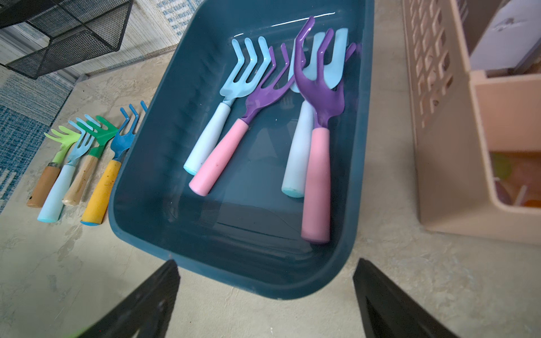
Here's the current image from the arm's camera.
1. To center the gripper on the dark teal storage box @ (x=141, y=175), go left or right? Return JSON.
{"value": "left"}
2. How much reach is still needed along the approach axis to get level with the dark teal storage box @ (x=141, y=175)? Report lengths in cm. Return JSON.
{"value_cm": 13.8}
